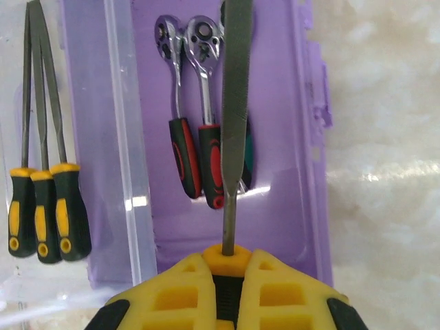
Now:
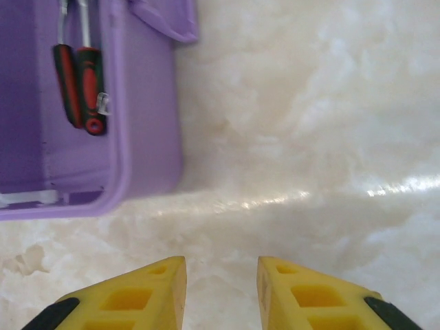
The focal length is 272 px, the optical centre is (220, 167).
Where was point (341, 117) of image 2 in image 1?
out of view
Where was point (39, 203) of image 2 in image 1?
hidden
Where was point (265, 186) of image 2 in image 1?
[396, 268]
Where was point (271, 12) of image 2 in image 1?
[409, 108]
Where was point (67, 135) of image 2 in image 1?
[176, 201]
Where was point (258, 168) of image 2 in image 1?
[390, 252]
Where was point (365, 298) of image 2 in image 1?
on the gripper
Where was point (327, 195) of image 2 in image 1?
out of view
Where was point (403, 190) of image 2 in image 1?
out of view
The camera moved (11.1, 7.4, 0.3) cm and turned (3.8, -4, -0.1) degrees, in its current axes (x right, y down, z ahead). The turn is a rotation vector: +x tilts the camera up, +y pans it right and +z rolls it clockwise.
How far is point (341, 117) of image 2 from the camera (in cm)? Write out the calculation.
Match in image 1: out of view, so can't triangulate
Depth ≈ 16.0 cm
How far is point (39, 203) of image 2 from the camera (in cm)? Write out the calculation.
Match in image 1: hidden, so can't triangulate
Depth ≈ 15.7 cm
